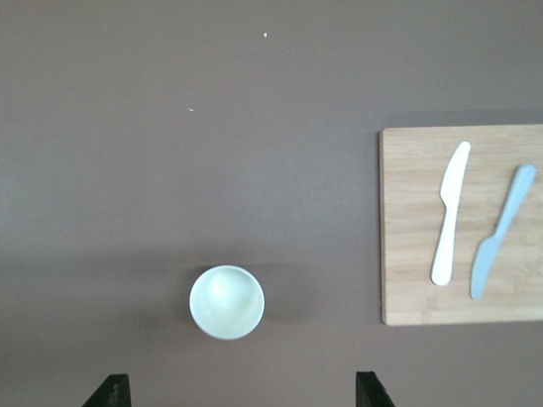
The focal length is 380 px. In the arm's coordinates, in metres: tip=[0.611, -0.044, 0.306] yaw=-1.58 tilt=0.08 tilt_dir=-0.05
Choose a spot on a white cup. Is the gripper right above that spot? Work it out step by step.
White cup: at (227, 302)
Going straight down, the gripper lands at: (254, 285)
Error right in the picture ≈ -0.032 m
Error up in the picture ≈ -0.022 m
Picture right, in the arm's axes = (cos(yaw), sin(yaw)) = (cos(-1.58), sin(-1.58)) = (-0.009, -1.000)
Picture up, in the arm's axes = (-sin(yaw), cos(yaw)) = (1.000, -0.009)
Move = error right × picture right + error up × picture up = -0.032 × (-0.009, -1.000) + (-0.022) × (1.000, -0.009) = (-0.022, 0.032) m
New position = tip + move = (0.611, -0.044) + (-0.022, 0.032) = (0.589, -0.012) m
Distance to move = √((-0.022)² + 0.032²) = 0.039 m
Lined up (within 0.02 m)? 0.039 ≥ 0.02, so no
